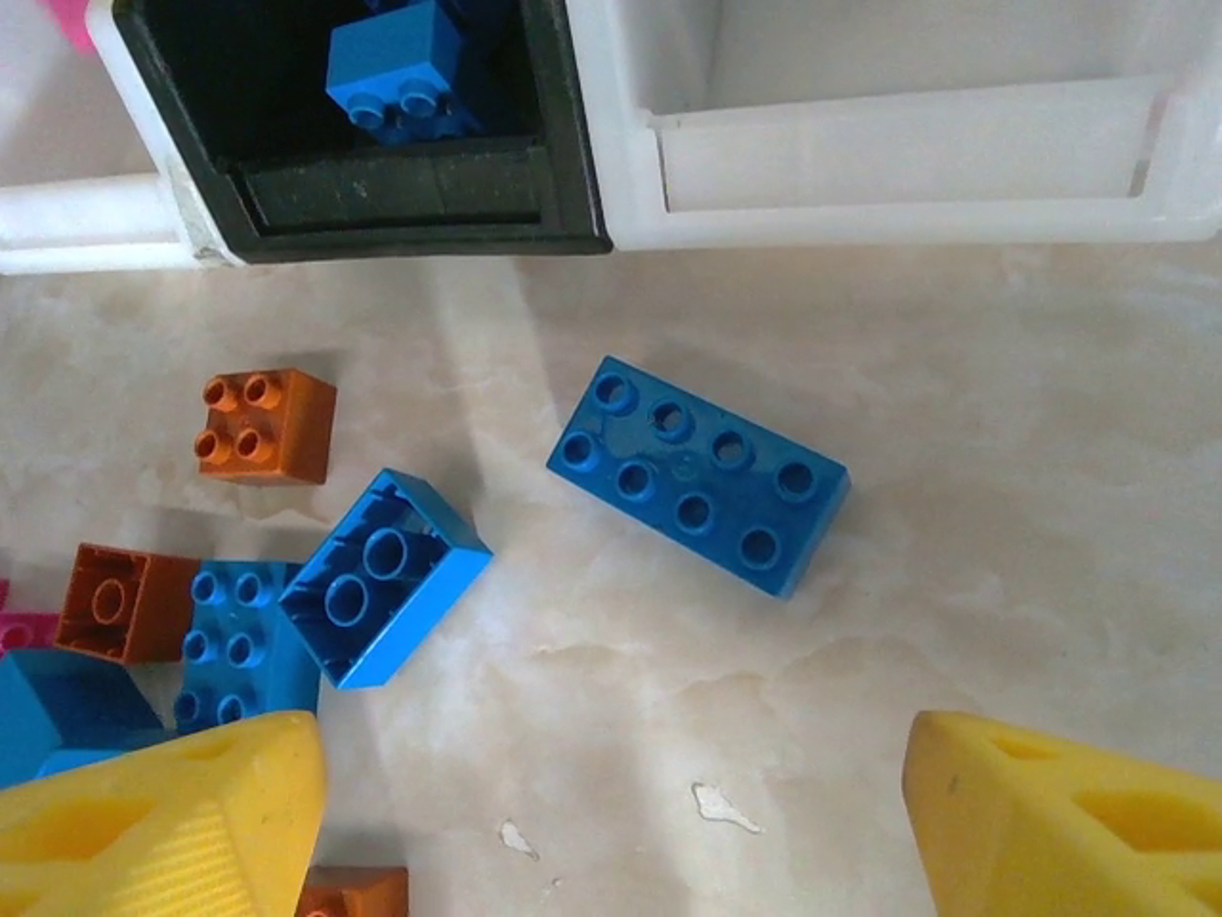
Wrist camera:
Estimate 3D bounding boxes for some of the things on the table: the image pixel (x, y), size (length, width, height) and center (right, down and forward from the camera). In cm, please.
orange toy brick: [262, 426], [3.4, 3.4, 2.4], [-10.4, -0.7, 22.6] cm

